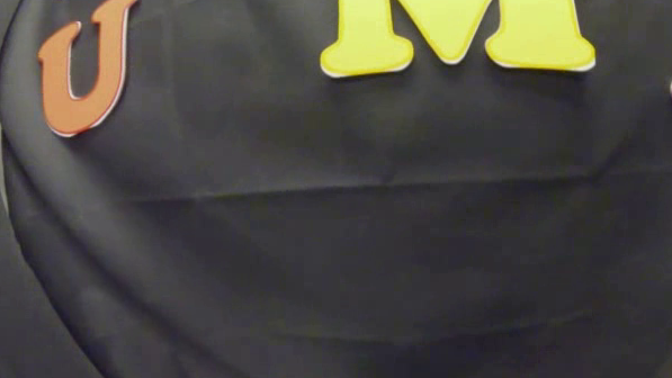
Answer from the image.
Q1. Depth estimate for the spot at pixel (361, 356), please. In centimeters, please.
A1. About 61.7 cm.

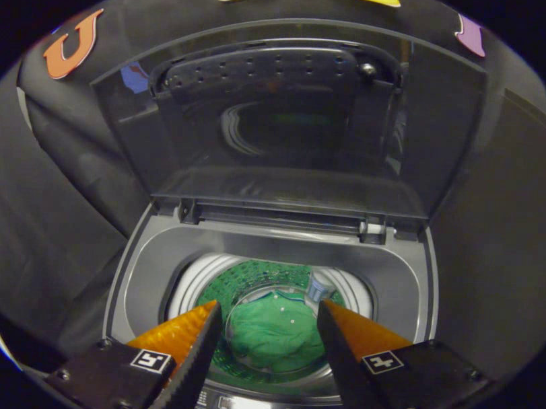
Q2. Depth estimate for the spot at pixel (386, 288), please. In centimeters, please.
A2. About 20.9 cm.

